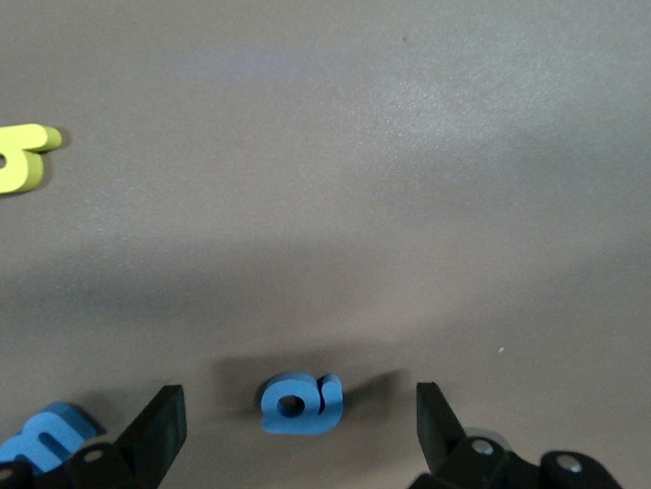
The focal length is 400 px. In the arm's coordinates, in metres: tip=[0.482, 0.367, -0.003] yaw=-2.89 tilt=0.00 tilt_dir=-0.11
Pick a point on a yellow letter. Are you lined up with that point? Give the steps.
Yellow letter: at (21, 173)
Going straight down, the gripper lands at: (301, 389)
Offset right in the image ≈ -0.102 m
Offset up in the image ≈ 0.090 m
Image right, in the arm's axes = (cos(yaw), sin(yaw)) = (cos(-2.89), sin(-2.89)) = (-0.969, -0.249)
Image up, in the arm's axes = (-sin(yaw), cos(yaw)) = (0.249, -0.969)
Move = offset right * image right + offset up * image up = -0.102 * (-0.969, -0.249) + 0.090 * (0.249, -0.969) = (0.121, -0.062) m
New position = tip + move = (0.482, 0.367) + (0.121, -0.062) = (0.603, 0.305) m
Distance to move = sqrt(0.121^2 + (-0.062)^2) = 0.136 m
Lined up (within 0.02 m)? 0.136 >= 0.02, so no
